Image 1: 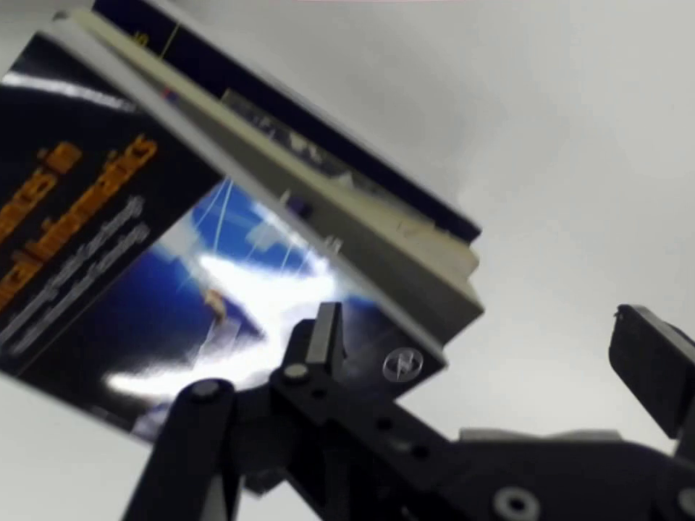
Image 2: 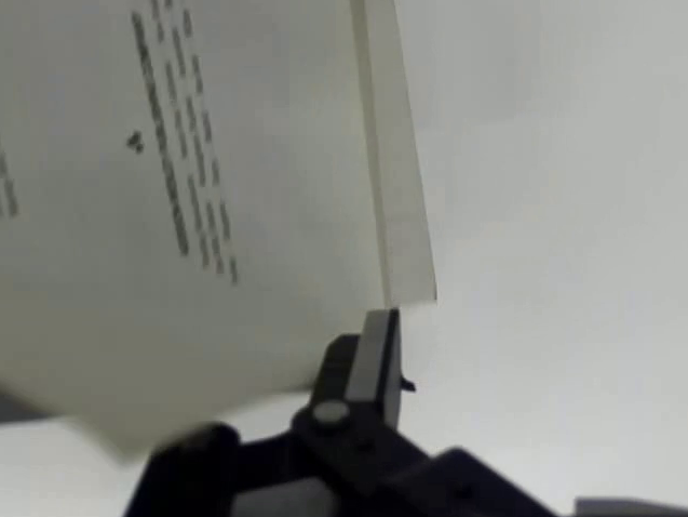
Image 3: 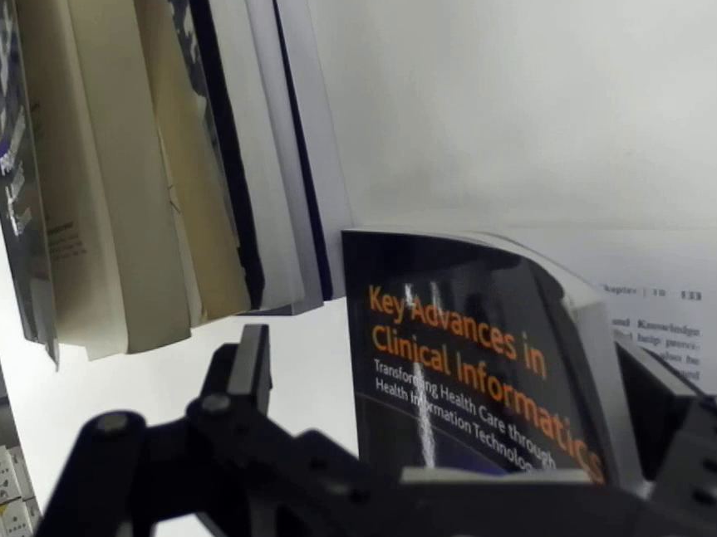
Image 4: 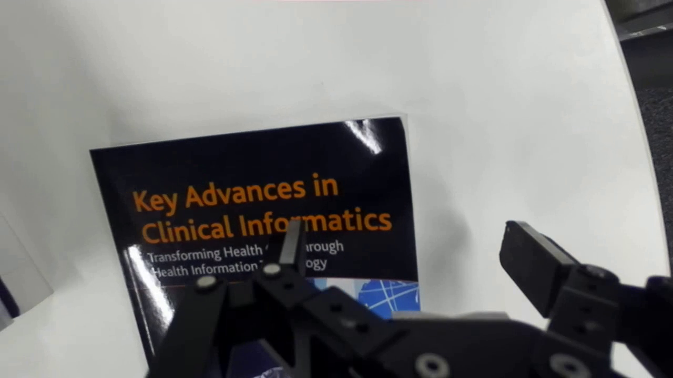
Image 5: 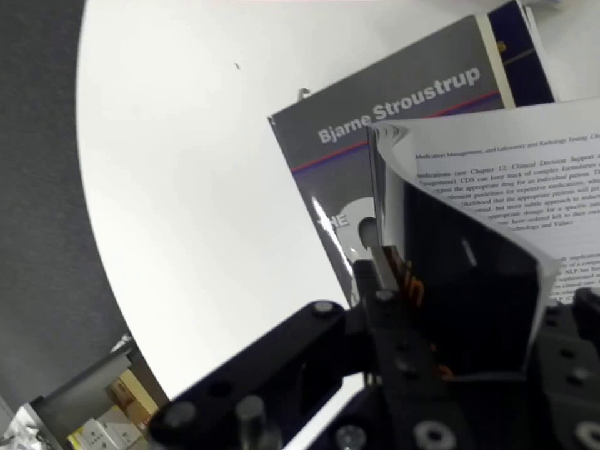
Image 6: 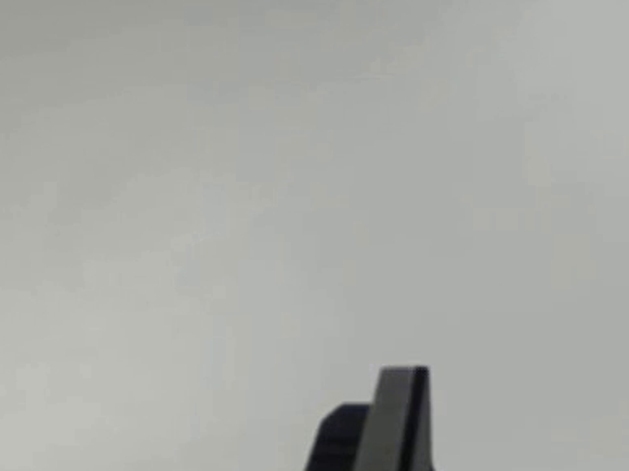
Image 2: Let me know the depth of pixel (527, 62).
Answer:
about 29 centimetres
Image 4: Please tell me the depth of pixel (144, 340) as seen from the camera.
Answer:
about 21 centimetres
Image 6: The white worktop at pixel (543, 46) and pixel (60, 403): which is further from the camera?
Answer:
pixel (60, 403)
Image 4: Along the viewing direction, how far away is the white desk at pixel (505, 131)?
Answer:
about 17 centimetres
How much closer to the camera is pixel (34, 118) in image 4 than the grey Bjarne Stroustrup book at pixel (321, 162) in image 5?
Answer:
12 centimetres
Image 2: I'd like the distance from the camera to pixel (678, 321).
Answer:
about 32 centimetres
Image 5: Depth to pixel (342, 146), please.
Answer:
about 29 centimetres
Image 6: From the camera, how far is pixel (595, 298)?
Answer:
about 41 centimetres
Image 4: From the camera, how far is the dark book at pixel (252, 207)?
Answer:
about 18 centimetres
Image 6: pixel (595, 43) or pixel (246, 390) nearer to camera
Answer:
pixel (595, 43)
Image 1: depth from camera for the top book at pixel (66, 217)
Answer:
about 17 centimetres
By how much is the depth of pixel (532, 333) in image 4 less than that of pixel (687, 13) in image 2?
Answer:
19 centimetres
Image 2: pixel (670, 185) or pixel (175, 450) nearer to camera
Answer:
pixel (175, 450)
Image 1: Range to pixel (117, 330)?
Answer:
about 20 centimetres
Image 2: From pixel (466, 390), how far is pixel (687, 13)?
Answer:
about 19 centimetres
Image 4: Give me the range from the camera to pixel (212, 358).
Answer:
about 8 centimetres
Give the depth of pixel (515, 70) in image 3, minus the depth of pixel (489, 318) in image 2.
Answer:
-13 centimetres
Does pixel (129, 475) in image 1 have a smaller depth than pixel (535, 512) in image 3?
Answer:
no
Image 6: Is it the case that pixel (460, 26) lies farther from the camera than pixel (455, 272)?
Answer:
no
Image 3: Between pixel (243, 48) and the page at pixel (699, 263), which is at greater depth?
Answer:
pixel (243, 48)
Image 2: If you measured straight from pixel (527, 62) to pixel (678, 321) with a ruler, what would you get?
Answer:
about 14 centimetres
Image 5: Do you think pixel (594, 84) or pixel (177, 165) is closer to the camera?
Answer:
pixel (594, 84)
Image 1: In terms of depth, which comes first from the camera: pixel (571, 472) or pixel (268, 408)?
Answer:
pixel (571, 472)
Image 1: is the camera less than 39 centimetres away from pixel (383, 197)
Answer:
yes
